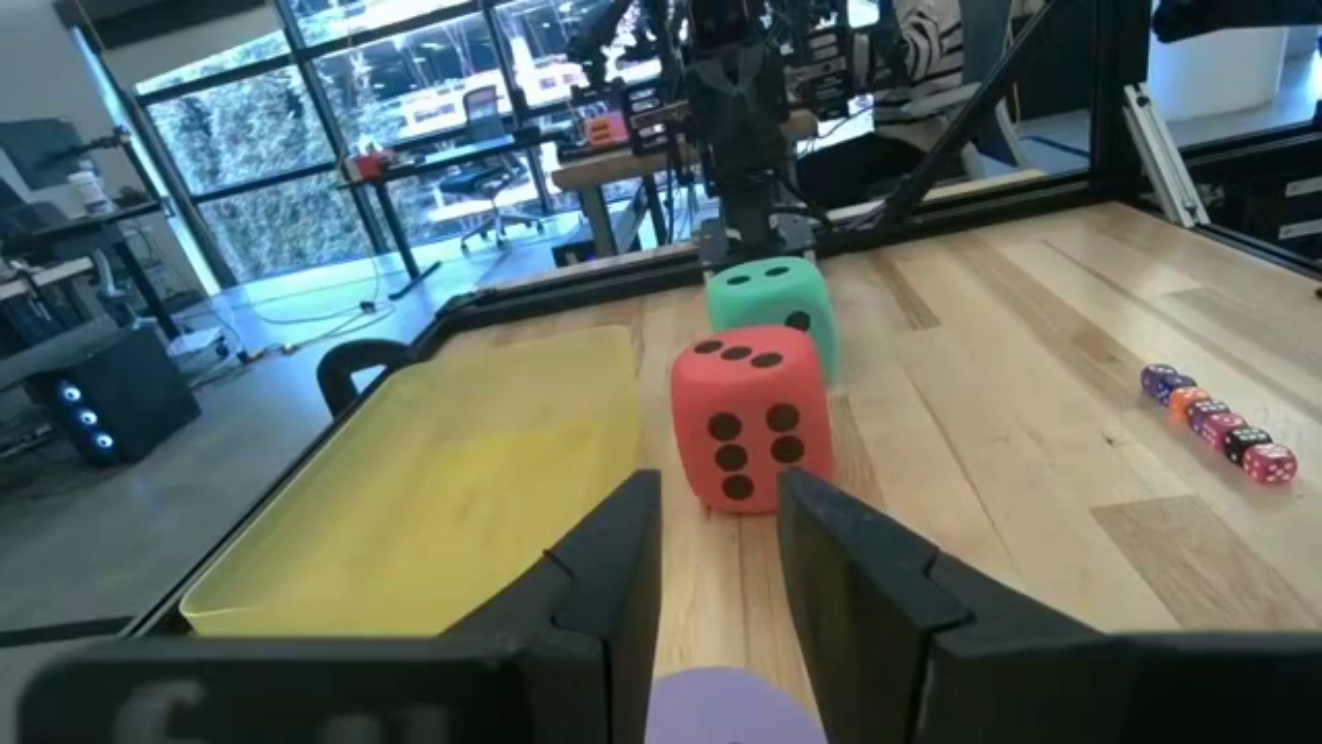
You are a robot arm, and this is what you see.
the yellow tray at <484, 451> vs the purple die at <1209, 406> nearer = the purple die
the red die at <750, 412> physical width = 7.6 centimetres
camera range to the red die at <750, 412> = 33.4 centimetres
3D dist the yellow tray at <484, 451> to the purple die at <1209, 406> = 44.5 centimetres
